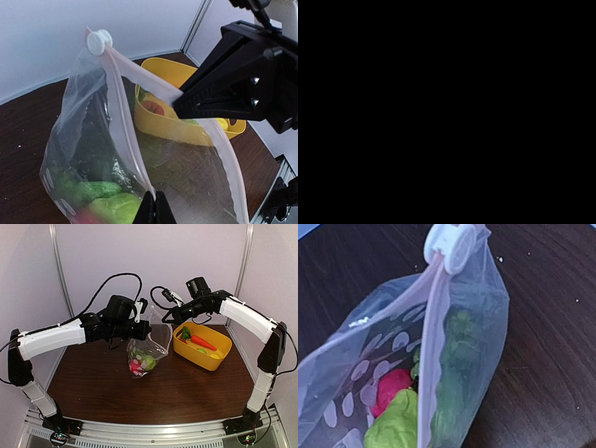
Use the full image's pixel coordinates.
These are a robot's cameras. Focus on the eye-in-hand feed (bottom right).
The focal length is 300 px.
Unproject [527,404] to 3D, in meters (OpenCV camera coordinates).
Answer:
(0.103, 0.087, 0.365)

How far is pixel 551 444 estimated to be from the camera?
0.338 metres

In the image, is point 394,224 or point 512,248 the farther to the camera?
point 394,224

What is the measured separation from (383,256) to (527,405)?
35.3cm

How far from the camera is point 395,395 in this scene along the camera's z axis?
316 millimetres

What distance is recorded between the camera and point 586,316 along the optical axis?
39.4 cm

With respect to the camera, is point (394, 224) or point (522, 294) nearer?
point (522, 294)

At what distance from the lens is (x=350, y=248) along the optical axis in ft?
1.795

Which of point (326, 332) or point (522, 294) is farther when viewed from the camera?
point (326, 332)

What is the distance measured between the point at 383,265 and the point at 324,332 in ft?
0.516

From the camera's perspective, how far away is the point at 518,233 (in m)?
0.477

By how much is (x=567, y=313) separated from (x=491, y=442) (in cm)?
20.5

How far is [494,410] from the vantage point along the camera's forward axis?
0.370 m

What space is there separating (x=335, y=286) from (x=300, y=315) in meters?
0.085

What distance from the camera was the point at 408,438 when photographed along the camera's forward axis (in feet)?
0.882

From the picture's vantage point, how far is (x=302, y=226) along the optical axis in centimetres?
63.3

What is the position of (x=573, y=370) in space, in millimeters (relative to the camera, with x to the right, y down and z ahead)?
(166, 47, 368)

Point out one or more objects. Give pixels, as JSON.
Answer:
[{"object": "zipper", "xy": [430, 356]}]
